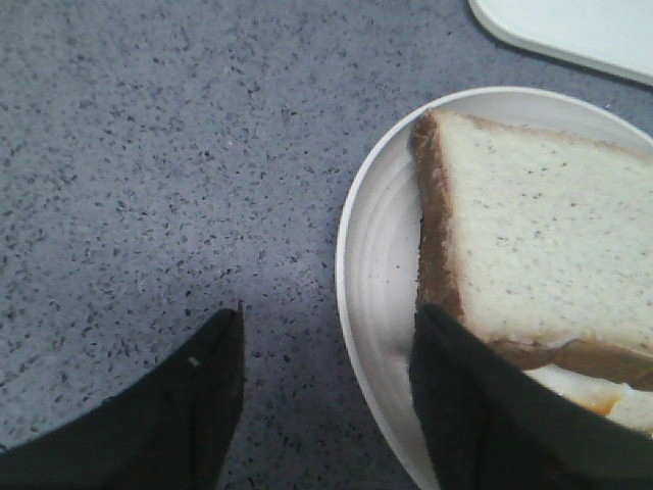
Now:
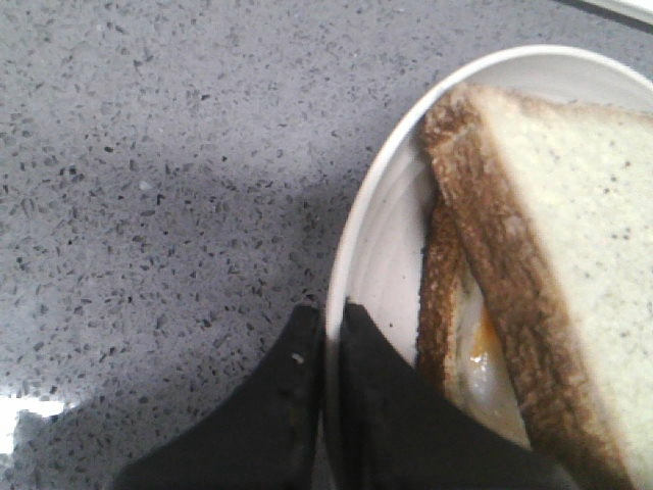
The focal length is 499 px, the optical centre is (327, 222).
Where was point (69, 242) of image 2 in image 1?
[204, 198]
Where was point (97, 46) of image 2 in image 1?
[225, 81]
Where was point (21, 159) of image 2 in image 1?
[176, 146]
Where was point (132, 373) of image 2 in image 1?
[243, 286]
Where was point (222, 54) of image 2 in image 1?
[305, 88]
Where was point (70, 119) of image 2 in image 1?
[207, 124]
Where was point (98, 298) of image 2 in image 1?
[222, 235]
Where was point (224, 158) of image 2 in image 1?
[306, 152]
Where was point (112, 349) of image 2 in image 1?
[230, 269]
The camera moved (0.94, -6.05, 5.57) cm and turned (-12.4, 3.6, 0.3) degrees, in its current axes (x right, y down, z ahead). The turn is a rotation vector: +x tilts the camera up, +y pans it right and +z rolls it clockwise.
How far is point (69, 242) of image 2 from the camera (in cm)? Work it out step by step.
Same point in image 1: (204, 198)
Lens distortion: small
Without the rotation = (204, 198) rotated by (12.4, -3.6, -0.3) degrees = (165, 86)
Disparity in y = 86 - 242 = -156 px
Pixels from centre = 86 - 222 = -136 px
Depth = (focal length × move down - pixels from centre × move ahead) / disparity = (499 × (-6.05) - (-136) × 5.57) / (-156) = (-3018.95 - (-757.52)) / (-156) = -2261.43 / (-156) = 14.5 cm
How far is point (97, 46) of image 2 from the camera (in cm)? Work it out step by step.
Same point in image 1: (225, 81)
Lens distortion: small
Without the rotation = (225, 81) rotated by (12.4, -3.6, -0.3) degrees = (180, -48)
Disparity in y = -48 - 46 = -94 px
Pixels from centre = -48 - 222 = -270 px
Depth = (focal length × move down - pixels from centre × move ahead) / disparity = (499 × (-6.05) - (-270) × 5.57) / (-94) = (-3018.95 - (-1503.9)) / (-94) = -1515.05 / (-94) = 16.1 cm
